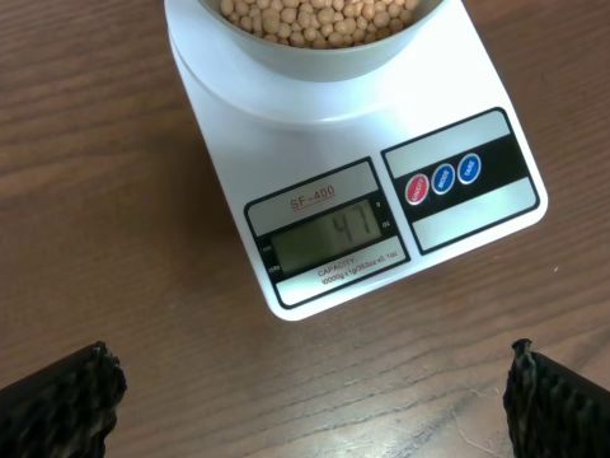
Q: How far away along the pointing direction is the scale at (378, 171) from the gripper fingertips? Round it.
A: 13 centimetres
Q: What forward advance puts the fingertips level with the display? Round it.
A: 11 centimetres
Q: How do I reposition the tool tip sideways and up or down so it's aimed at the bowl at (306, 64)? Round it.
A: left: 0 centimetres, up: 6 centimetres
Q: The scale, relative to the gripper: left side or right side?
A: right
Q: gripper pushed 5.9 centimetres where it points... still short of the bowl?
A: yes
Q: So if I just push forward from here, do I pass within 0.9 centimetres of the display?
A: no
